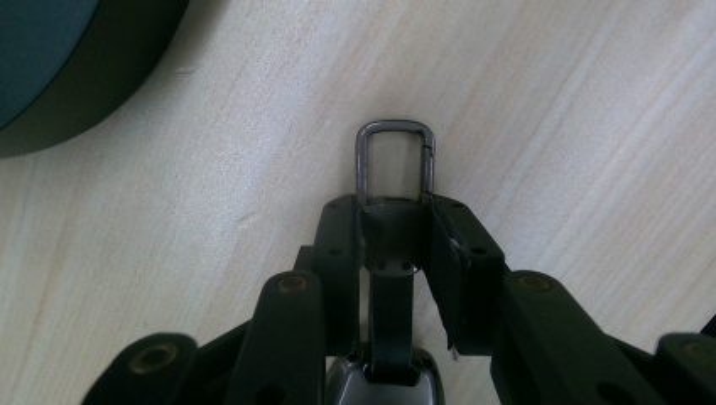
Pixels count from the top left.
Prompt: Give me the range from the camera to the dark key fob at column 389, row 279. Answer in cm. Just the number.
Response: 8.8

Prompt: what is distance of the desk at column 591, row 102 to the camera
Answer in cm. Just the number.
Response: 10.2

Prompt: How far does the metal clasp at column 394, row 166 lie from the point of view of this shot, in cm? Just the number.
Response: 9.4

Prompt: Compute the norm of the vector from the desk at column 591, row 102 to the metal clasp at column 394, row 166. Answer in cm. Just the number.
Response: 6.0

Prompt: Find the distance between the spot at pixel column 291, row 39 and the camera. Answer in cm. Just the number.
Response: 9.5

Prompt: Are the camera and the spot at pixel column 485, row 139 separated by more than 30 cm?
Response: No.

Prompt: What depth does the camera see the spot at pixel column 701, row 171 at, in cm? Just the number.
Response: 10.8

